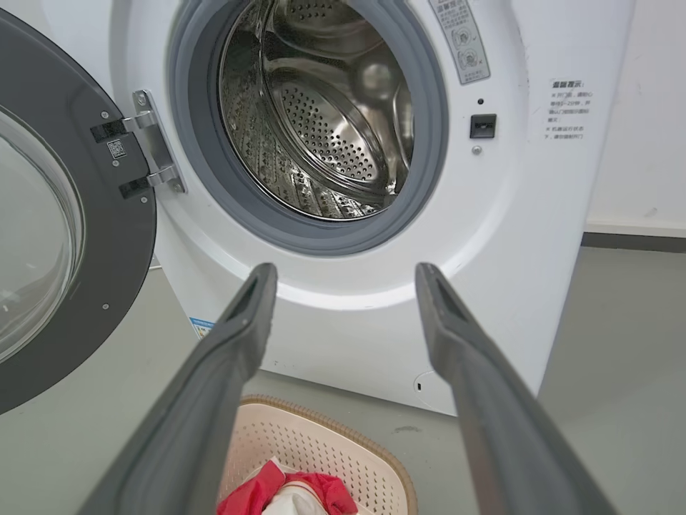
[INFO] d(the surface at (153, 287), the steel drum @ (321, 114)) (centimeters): 73.5
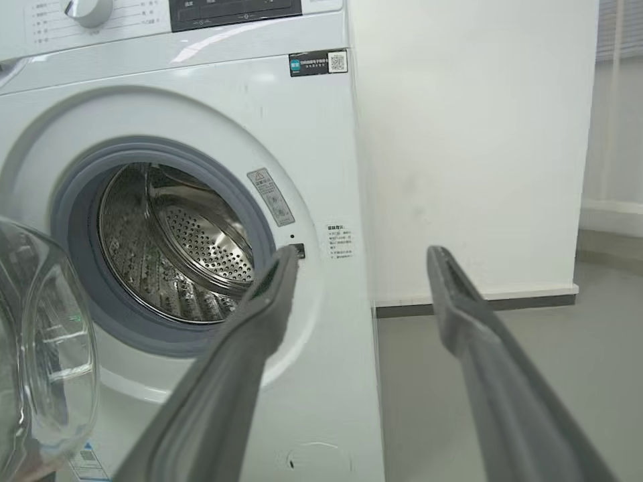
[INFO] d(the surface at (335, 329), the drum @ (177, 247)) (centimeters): 60.3
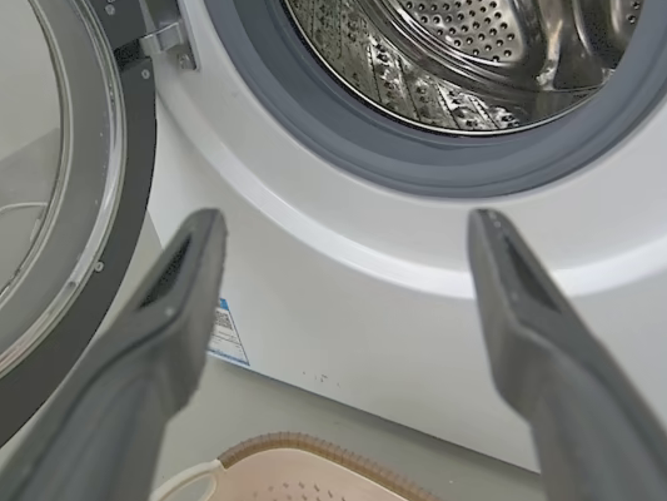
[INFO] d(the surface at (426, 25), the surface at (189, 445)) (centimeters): 59.2
